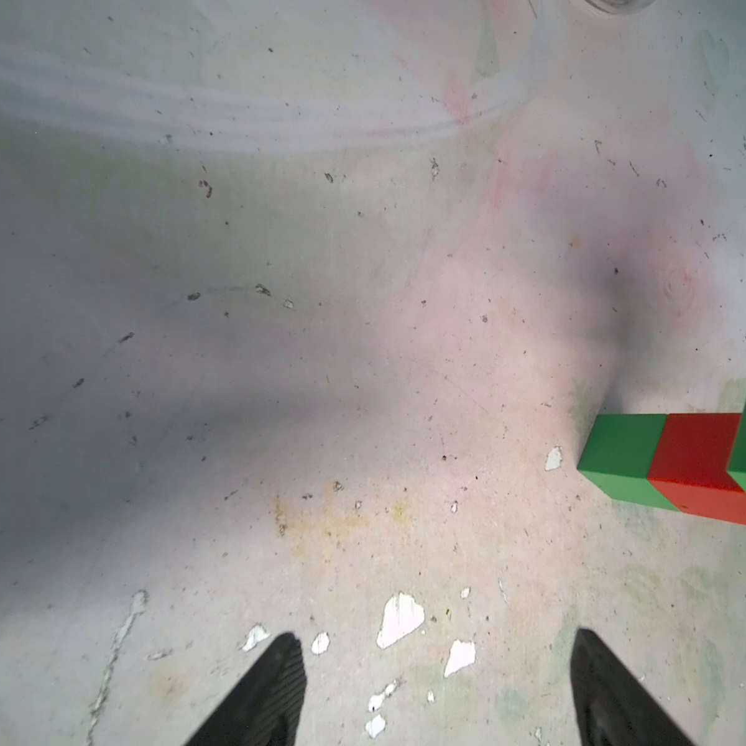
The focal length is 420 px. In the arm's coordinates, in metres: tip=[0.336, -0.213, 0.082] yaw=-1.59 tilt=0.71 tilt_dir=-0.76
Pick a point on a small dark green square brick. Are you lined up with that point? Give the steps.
Small dark green square brick: pixel (624, 436)
Spot straight below the gripper: (341, 551)
Offset right in the picture ≈ 0.128 m
Offset up in the picture ≈ 0.036 m
Picture right, in the arm's axes = (cos(yaw), sin(yaw)) = (cos(-1.59), sin(-1.59)) = (-0.019, -1.000)
Picture up, in the arm's axes = (-sin(yaw), cos(yaw)) = (1.000, -0.019)
Move = offset right * picture right + offset up * picture up = 0.128 * (-0.019, -1.000) + 0.036 * (1.000, -0.019) = (0.034, -0.129) m
Target = tip + move = (0.336, -0.213) + (0.034, -0.129) = (0.370, -0.342) m
Distance to move = sqrt(0.034^2 + (-0.129)^2) = 0.133 m
Lined up (within 0.02 m)? 0.133 >= 0.02, so no
